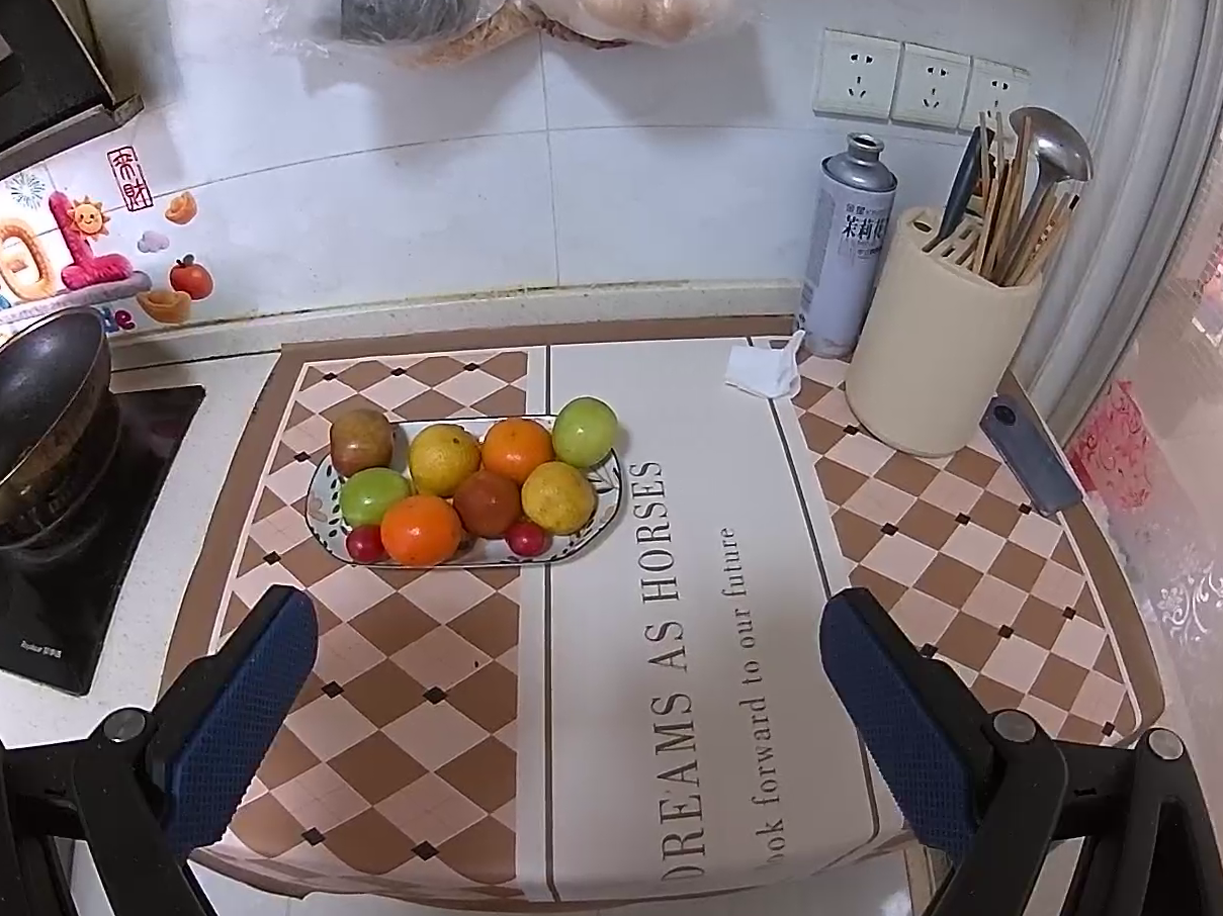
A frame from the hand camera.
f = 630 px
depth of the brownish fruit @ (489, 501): 476 mm
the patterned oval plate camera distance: 527 mm
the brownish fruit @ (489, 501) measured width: 50 mm
